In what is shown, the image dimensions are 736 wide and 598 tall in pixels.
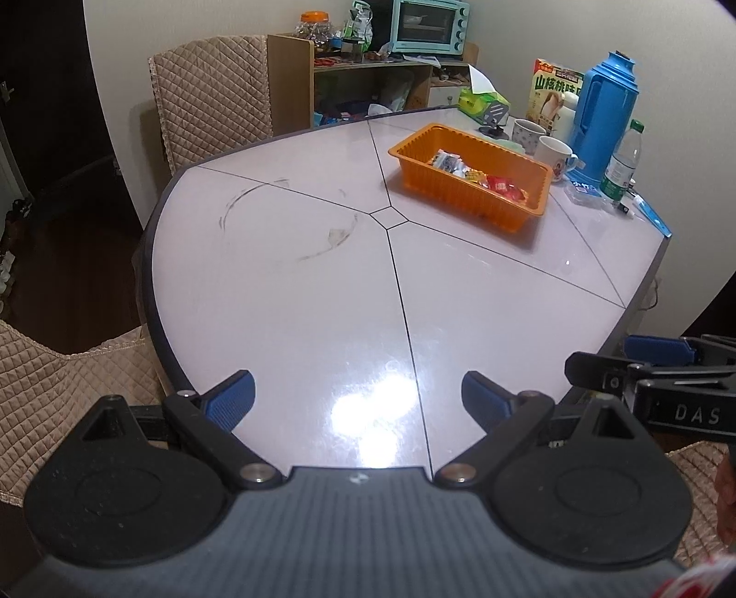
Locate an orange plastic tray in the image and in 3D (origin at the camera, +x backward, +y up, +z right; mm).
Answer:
(474, 202), at (-532, 145, 191)

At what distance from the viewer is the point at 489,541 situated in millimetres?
40

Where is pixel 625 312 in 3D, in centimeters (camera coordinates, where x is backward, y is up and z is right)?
(-43.0, -3.6, 43.4)

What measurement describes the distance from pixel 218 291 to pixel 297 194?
0.234m

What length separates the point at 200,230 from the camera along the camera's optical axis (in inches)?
19.42

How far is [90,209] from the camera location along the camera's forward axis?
1722 mm

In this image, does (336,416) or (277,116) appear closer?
(336,416)

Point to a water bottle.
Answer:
[623,163]

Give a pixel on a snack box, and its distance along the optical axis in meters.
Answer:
[554,92], 0.723 meters

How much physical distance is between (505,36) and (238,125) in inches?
49.44

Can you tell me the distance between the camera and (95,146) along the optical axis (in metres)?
1.920

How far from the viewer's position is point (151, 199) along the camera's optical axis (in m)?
1.372

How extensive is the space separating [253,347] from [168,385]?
11.1cm

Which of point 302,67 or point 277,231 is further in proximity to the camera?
point 302,67

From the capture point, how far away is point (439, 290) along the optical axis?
438mm

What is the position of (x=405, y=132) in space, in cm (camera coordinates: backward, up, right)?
(-76.7, 38.3, 11.6)

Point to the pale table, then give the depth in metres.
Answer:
(299, 299), 0.416 metres

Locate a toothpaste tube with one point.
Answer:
(650, 215)

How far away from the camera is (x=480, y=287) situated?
1.466 ft

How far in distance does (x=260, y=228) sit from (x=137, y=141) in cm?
115.9

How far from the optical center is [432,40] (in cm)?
124.9

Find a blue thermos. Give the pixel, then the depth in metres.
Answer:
(604,115), 0.549 metres

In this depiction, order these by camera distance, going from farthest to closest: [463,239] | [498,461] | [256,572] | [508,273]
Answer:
1. [463,239]
2. [508,273]
3. [498,461]
4. [256,572]
